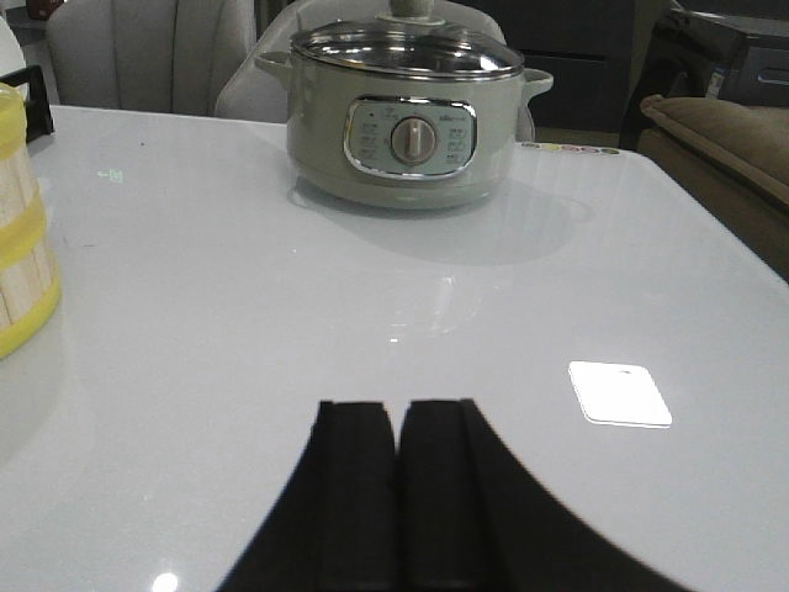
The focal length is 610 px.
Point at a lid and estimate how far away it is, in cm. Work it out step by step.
Location: (425, 37)
Edges: (291, 40), (520, 54)
Apparent span = √((520 - 291)² + (54 - 40)²) = 229 px
Actual span ≈ 23.8 cm
Distance = focal length · actual span / apparent span = 610 · 23.8 / 229 = 63.4 cm
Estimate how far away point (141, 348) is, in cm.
40.0
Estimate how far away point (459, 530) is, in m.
0.086
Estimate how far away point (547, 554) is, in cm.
7.4
